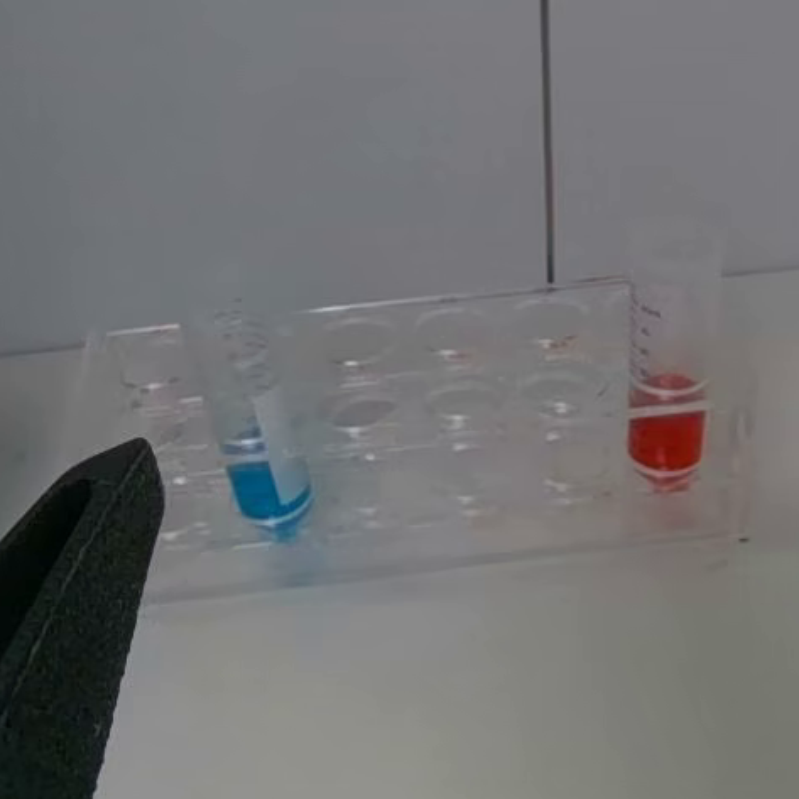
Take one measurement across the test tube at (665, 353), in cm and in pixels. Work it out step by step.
Actual span ≈ 2.8 cm
Endpoints: (631, 353), (715, 355)
Span in the image = √((715 − 631)² + (355 − 353)²) = 84 px
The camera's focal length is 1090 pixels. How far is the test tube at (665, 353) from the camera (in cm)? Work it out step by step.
Distance from the camera = focal length × actual span / span in the image = 1090 × 2.8 / 84 = 36.3 cm
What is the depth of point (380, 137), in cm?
48.2
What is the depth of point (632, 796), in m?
0.360
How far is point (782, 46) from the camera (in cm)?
47.8
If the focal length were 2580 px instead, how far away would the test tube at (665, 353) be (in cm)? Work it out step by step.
Distance from the camera = focal length × actual span / span in the image = 2580 × 2.8 / 84 = 86.0 cm
